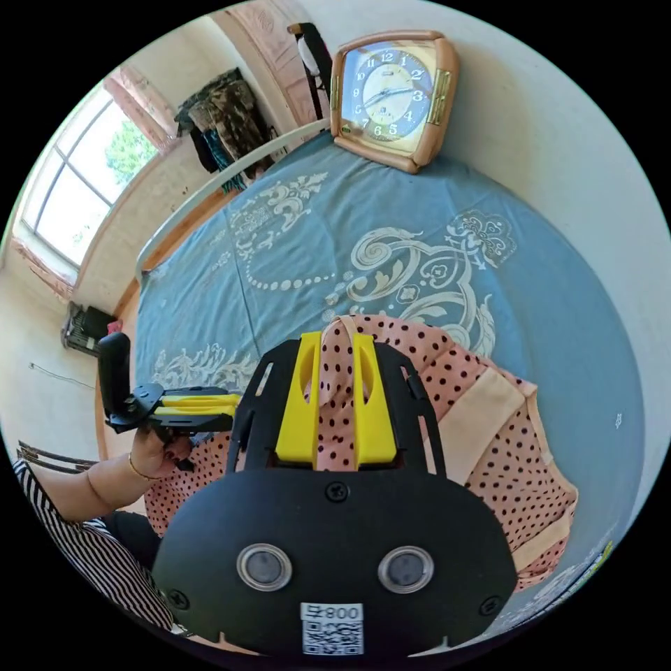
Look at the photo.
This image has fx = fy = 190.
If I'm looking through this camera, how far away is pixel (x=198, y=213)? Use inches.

~76.4 in

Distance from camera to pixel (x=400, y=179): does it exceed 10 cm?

Yep

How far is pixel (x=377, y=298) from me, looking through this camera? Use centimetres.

~25.3 cm

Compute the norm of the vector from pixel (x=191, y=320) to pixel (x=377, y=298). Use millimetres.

~386 mm

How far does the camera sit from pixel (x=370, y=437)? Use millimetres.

~66 mm

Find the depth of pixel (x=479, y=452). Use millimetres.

~156 mm

